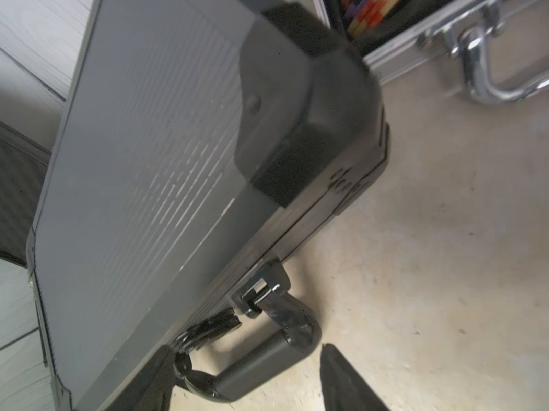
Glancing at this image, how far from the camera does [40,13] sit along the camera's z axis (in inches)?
11.52

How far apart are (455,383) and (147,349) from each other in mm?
167

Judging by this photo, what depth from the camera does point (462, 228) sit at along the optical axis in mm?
132

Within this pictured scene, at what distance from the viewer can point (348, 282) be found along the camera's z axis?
15.9cm

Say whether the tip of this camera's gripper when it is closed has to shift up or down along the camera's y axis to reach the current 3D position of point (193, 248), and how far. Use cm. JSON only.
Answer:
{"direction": "up", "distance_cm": 3.6}

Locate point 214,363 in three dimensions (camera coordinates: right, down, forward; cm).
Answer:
(-5.9, 14.6, 21.8)

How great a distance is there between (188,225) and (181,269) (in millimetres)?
20

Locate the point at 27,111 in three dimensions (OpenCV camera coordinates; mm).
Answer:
(-466, -166, 392)

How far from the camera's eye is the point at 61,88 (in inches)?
14.99

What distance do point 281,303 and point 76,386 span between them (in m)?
0.186

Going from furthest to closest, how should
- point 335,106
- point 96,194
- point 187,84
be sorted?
1. point 96,194
2. point 187,84
3. point 335,106

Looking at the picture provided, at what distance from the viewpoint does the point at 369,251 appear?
0.503 ft

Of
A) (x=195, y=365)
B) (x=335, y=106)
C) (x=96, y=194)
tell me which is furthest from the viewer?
(x=195, y=365)

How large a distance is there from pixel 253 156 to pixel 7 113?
59.3 cm

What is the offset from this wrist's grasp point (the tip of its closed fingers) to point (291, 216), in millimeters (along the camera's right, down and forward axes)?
(16, -49, 0)

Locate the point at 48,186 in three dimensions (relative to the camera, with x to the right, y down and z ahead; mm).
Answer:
(-227, -18, 208)

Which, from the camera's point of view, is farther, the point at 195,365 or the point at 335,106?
the point at 195,365

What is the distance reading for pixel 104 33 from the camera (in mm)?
141

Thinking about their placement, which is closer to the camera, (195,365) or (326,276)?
(326,276)

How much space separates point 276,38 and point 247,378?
0.195 m

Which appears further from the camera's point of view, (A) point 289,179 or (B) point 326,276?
(B) point 326,276

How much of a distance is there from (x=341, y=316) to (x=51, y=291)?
0.872 ft

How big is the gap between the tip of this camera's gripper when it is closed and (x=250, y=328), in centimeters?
11.6

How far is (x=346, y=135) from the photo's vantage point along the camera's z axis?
0.072 m

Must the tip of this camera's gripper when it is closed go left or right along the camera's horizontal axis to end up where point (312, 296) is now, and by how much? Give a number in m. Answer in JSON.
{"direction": "right", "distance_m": 0.037}

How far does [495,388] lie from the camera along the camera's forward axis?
0.404 feet

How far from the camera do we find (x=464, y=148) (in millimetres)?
133
